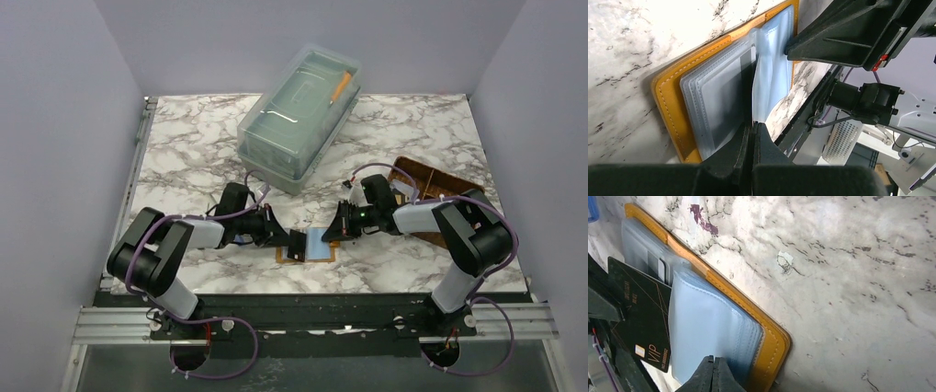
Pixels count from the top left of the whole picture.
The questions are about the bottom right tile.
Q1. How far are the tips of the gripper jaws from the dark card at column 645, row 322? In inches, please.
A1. 2.8 in

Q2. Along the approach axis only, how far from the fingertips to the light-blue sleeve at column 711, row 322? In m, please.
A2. 0.014 m

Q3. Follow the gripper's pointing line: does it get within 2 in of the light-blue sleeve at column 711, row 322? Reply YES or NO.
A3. YES

